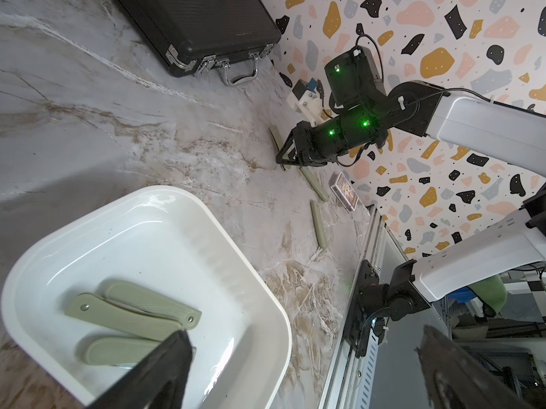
Q1. State whether the white tray at pixel (154, 239) appears left or right of the gripper.
A1. Pretty sure it's left.

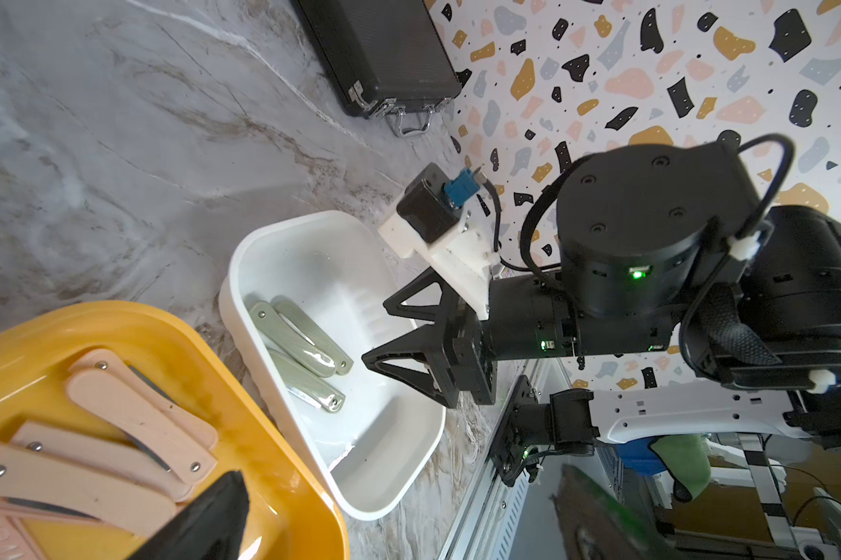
Q2. State whether the white tray at pixel (312, 260) appears left or right of the gripper.
A2. Pretty sure it's left.

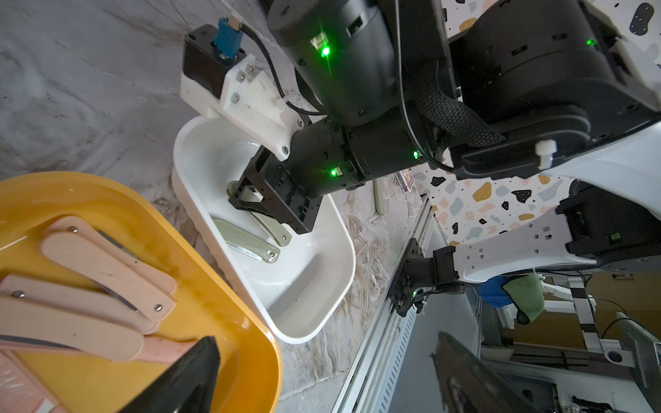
Q3. State whether the white tray at pixel (294, 290) appears left or right of the gripper.
A3. Pretty sure it's left.

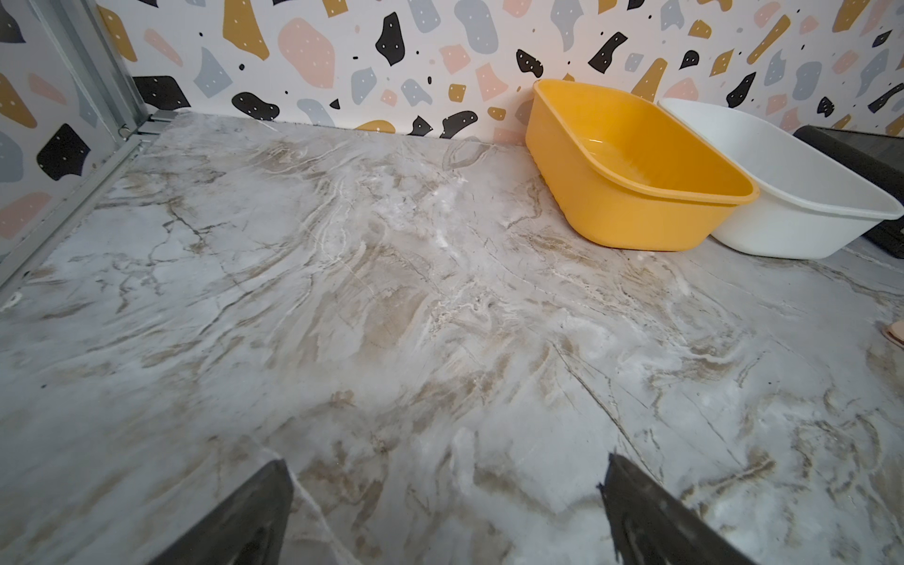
Q4. State whether the yellow tray at pixel (635, 156) appears left or right of the gripper.
A4. Pretty sure it's right.

